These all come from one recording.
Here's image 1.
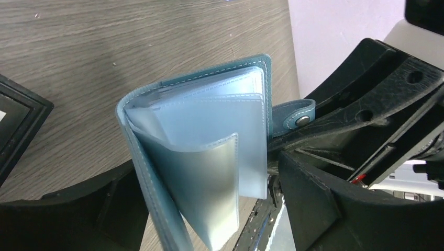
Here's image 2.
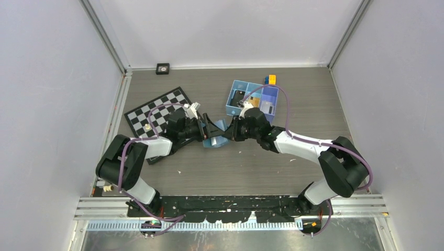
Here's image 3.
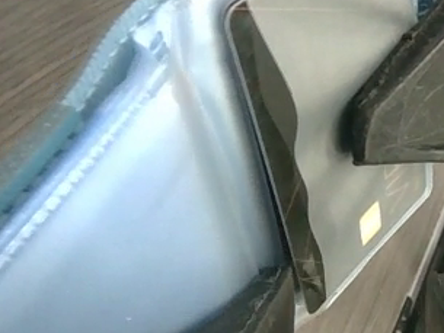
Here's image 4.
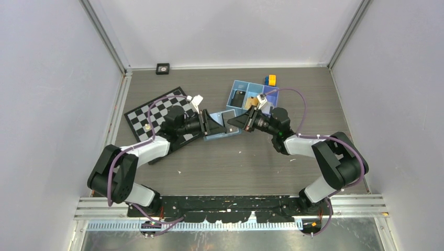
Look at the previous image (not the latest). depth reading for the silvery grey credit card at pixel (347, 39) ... 12.8 centimeters
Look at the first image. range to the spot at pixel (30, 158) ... 13.4 centimeters
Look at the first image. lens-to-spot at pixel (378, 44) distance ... 15.1 centimeters
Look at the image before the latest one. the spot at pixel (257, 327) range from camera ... 10.3 centimeters
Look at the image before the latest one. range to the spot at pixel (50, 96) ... 29.3 centimeters
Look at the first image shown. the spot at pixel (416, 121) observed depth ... 14.3 centimeters
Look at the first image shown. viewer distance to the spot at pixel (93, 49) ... 16.7 centimeters
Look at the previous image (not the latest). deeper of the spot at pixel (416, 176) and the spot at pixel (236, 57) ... the spot at pixel (416, 176)
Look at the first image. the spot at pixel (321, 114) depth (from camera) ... 16.0 centimeters
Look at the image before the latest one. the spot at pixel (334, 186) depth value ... 13.9 centimeters
